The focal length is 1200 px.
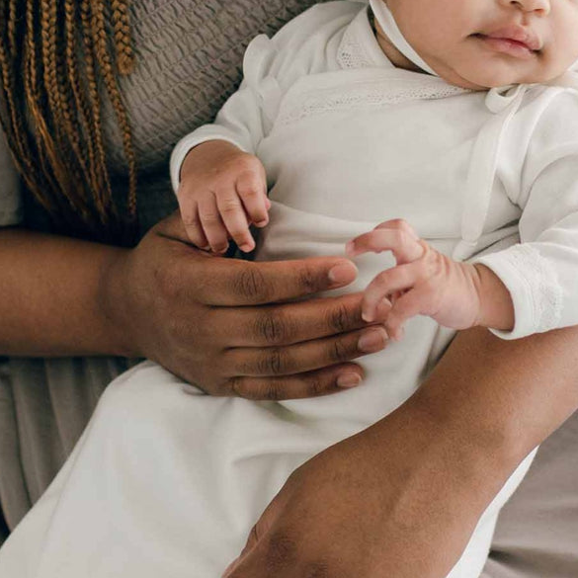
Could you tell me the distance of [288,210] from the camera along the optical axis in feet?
2.93

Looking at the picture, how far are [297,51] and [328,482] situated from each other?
36 cm

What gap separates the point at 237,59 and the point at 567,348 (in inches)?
14.9

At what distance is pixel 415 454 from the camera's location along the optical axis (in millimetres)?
801

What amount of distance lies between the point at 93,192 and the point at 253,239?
236 millimetres

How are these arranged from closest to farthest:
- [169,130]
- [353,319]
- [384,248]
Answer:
[384,248] → [353,319] → [169,130]

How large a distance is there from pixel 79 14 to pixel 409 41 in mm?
286

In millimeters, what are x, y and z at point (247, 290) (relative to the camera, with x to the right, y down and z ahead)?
(-29, 1, 839)

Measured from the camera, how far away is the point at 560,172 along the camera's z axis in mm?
798

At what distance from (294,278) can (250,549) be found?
18cm

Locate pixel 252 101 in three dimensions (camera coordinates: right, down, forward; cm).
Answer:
(-3, -15, 97)

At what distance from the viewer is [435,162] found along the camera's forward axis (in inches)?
33.2

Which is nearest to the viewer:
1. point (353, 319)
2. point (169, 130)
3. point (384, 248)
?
point (384, 248)

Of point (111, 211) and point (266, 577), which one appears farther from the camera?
point (111, 211)

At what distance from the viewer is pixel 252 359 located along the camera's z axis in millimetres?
850

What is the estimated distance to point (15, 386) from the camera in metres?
1.12

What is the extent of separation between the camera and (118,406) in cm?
91

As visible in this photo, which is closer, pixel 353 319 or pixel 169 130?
pixel 353 319

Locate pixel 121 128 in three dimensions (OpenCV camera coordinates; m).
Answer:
(-0.14, -0.14, 1.02)

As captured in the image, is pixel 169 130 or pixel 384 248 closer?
pixel 384 248

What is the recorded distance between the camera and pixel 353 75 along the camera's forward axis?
2.96 feet

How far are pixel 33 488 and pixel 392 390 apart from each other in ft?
1.17

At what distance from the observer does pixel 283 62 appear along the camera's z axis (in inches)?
37.8
